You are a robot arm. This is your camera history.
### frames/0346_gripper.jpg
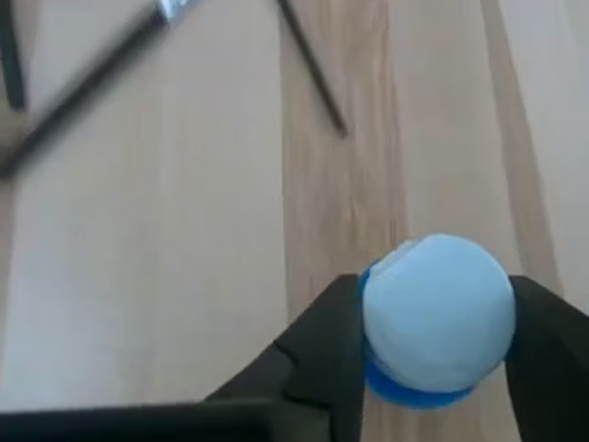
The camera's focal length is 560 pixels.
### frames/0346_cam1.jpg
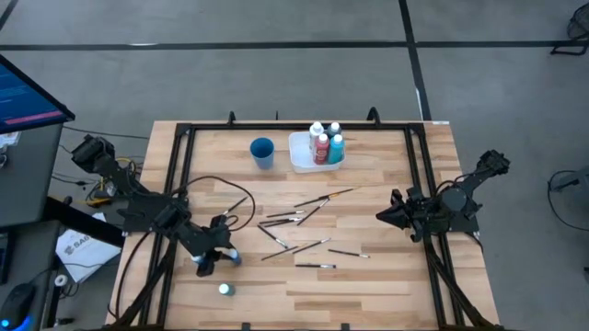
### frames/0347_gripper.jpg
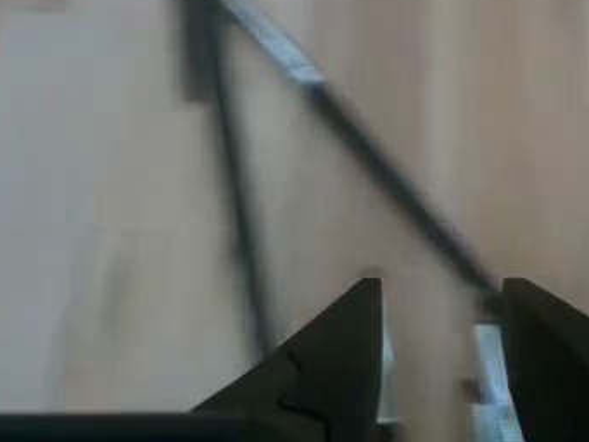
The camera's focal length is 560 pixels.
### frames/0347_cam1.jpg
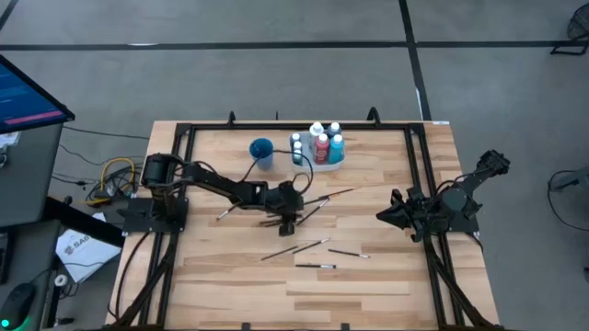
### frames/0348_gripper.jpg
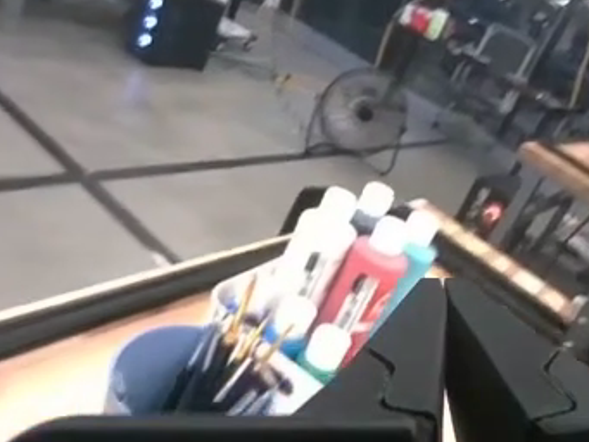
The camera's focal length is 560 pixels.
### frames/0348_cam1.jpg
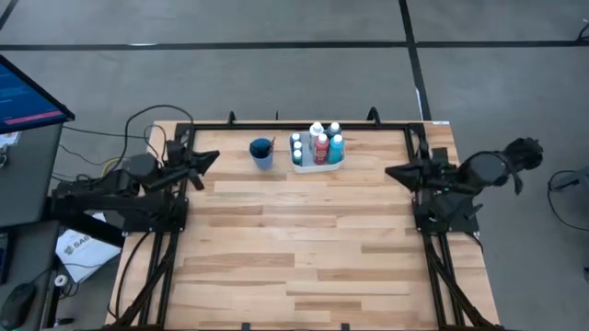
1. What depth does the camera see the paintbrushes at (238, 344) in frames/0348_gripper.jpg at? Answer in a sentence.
The scene depth at the paintbrushes at (238, 344) in frames/0348_gripper.jpg is 0.342 m.
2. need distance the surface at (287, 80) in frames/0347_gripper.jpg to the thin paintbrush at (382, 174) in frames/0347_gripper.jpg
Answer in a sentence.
From the surface at (287, 80) in frames/0347_gripper.jpg to the thin paintbrush at (382, 174) in frames/0347_gripper.jpg it is 0.041 m.
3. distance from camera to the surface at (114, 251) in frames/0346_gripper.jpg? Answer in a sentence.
The camera sees the surface at (114, 251) in frames/0346_gripper.jpg at a depth of 0.203 m.
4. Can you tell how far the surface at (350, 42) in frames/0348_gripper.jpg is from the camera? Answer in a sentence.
The distance between the camera and the surface at (350, 42) in frames/0348_gripper.jpg comes out to 4.838 m.
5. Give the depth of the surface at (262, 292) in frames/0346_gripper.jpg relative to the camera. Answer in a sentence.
Along the camera's viewing axis, the surface at (262, 292) in frames/0346_gripper.jpg is 0.201 m out.
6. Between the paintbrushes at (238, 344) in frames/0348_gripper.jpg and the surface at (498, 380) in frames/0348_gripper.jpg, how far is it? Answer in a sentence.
The segment joining the surface at (498, 380) in frames/0348_gripper.jpg and the paintbrushes at (238, 344) in frames/0348_gripper.jpg has a length of 0.285 m.
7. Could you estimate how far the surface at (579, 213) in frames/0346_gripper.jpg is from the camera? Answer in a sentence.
From where the picture was taken, the surface at (579, 213) in frames/0346_gripper.jpg is about 0.217 m away.
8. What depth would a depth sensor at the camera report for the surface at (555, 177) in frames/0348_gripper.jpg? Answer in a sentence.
Seen from the camera, the surface at (555, 177) in frames/0348_gripper.jpg lies at a depth of 1.815 m.
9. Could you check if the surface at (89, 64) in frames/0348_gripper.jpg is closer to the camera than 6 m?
Yes.
